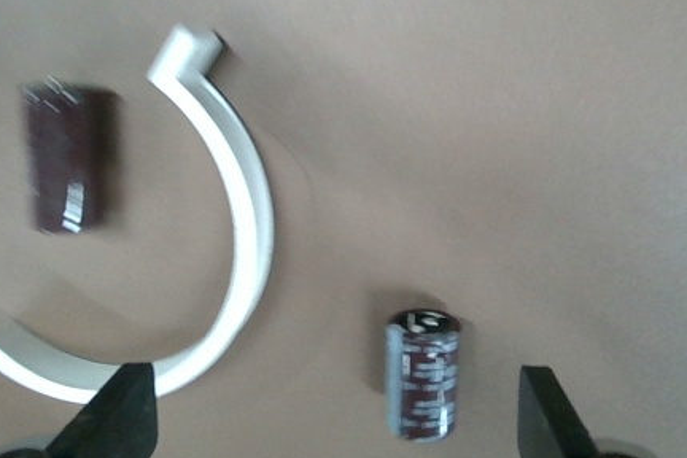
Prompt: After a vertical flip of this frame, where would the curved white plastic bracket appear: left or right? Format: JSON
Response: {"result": "left"}

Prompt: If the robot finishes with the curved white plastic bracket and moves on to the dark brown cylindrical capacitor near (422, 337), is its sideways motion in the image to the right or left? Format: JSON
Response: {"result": "right"}

